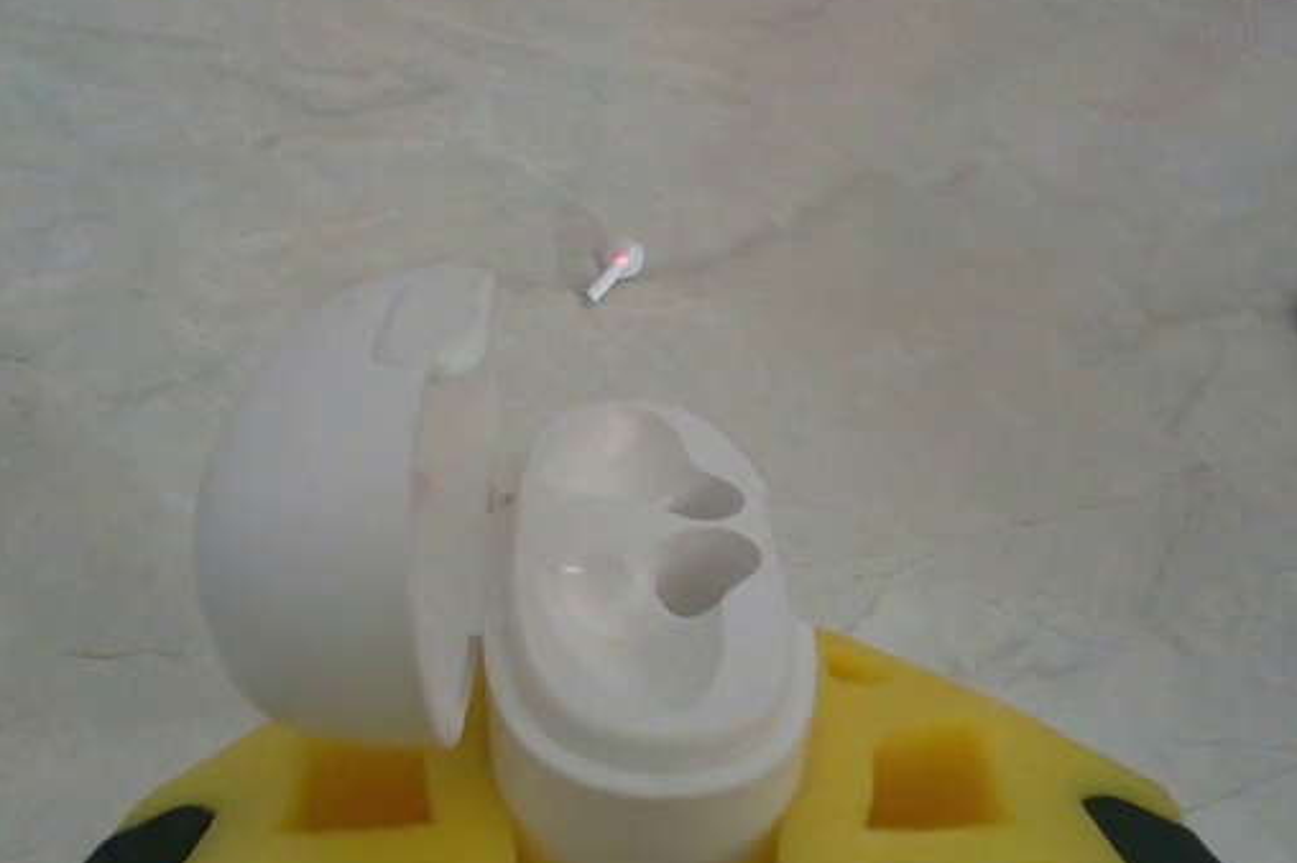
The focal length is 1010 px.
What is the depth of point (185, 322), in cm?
33.1
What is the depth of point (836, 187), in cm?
46.0
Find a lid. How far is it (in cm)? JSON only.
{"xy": [345, 488], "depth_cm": 5.9}
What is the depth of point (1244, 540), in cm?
38.0
